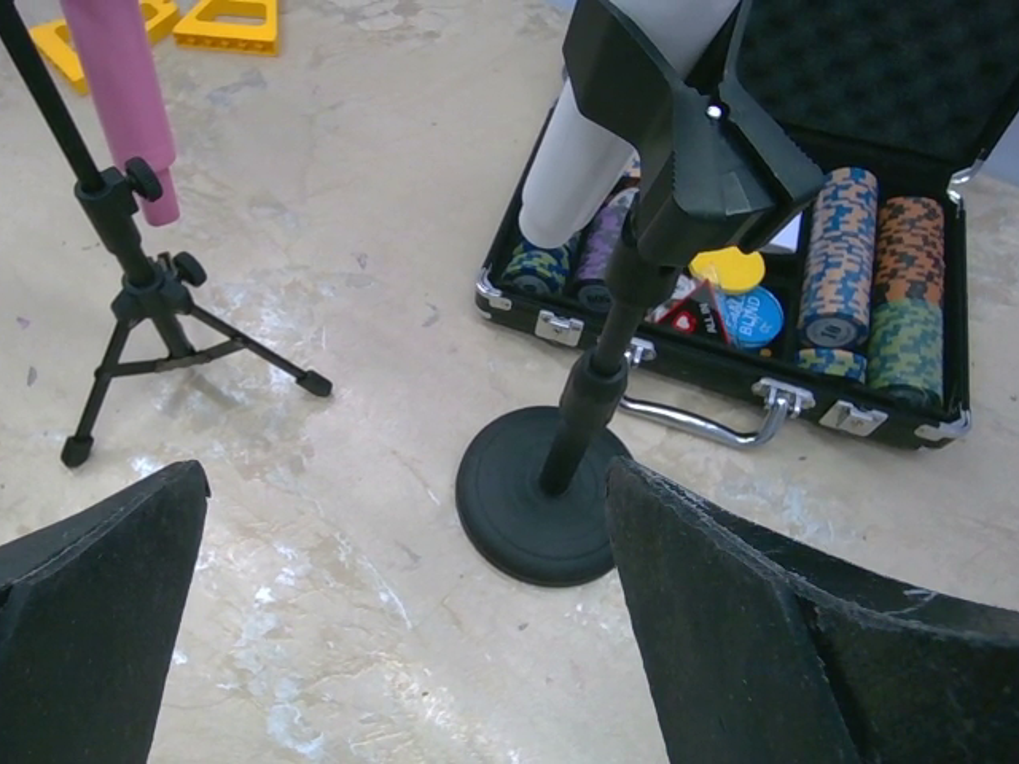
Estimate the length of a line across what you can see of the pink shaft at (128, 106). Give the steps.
Physical span ~ 3.1 cm
Edge pixels: (99, 117), (161, 96)
Apparent span = sqrt((161 - 99)**2 + (117 - 96)**2) = 65 px
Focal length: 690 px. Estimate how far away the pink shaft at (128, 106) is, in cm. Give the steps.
Depth = focal length * physical span / apparent span = 690 * 3.1 / 65 = 32.9 cm
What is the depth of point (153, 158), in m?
0.35
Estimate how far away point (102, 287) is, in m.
0.49
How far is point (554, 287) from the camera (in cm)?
44.5
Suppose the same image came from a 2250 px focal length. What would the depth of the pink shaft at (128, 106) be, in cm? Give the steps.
Depth = focal length * physical span / apparent span = 2250 * 3.1 / 65 = 107.3 cm
